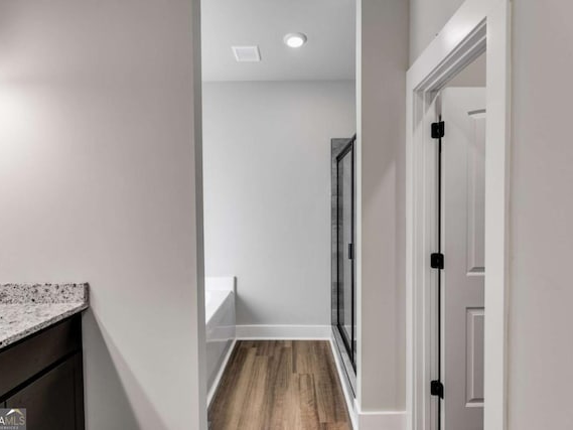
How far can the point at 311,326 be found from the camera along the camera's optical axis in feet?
12.2

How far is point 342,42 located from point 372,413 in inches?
103

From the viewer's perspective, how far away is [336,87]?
12.0ft

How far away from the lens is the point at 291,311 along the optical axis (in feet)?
12.2

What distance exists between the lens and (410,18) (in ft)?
6.50

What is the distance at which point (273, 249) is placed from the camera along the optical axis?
3.71 m

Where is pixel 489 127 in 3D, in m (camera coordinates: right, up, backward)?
(0.64, 0.27, -1.14)

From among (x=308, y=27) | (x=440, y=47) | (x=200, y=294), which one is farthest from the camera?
(x=308, y=27)

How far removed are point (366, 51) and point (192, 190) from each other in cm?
122

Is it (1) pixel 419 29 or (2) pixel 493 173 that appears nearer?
(2) pixel 493 173

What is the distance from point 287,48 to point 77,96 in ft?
5.83

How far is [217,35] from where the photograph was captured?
2735 millimetres

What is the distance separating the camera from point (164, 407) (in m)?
1.75

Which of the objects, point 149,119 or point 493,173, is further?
point 149,119

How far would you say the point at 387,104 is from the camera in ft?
6.60

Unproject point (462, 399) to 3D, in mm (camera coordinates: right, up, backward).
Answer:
(941, -985, -1940)

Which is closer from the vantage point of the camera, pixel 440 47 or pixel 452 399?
pixel 440 47

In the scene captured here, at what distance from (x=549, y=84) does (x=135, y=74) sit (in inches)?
64.4

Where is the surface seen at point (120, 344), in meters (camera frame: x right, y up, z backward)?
(-0.81, -0.63, -1.76)

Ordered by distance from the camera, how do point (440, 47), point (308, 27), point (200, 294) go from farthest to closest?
point (308, 27), point (200, 294), point (440, 47)

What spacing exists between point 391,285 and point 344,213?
4.24 ft

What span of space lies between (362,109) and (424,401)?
1.61 m

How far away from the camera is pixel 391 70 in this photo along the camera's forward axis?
6.61 feet
